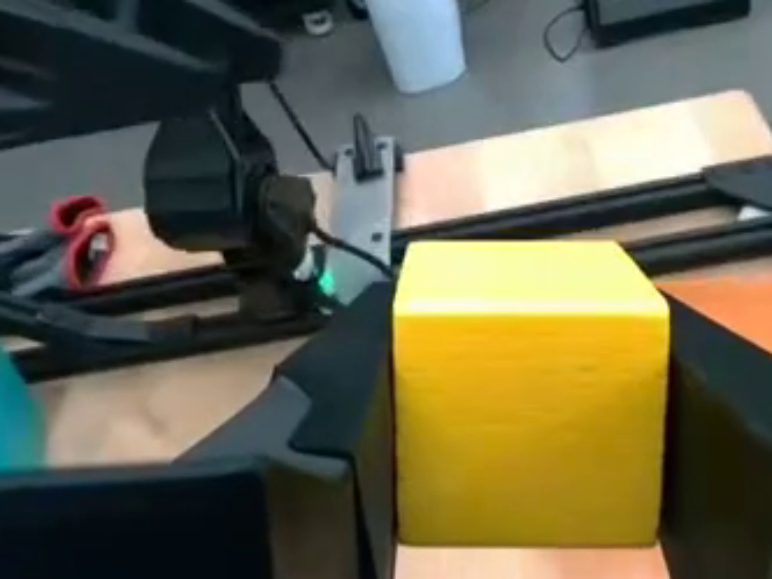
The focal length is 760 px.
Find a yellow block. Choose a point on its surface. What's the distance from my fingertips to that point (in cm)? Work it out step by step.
Where the fingertips would meet: pixel (522, 317), depth ≈ 10.9 cm
Yellow block: pixel (531, 384), depth ≈ 8.0 cm
Ahead = object depth - fingertip depth = 8.0 - 10.9 = -2.9 cm
Right of the fingertips ≈ -0.2 cm
Down from the fingertips ≈ 0.2 cm
Total distance = √(ahead² + right² + down²) = √((-2.9)² + (-0.2)² + 0.2²) = 2.9 cm
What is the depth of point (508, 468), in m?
0.082
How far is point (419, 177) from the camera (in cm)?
64.1
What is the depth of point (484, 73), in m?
2.275
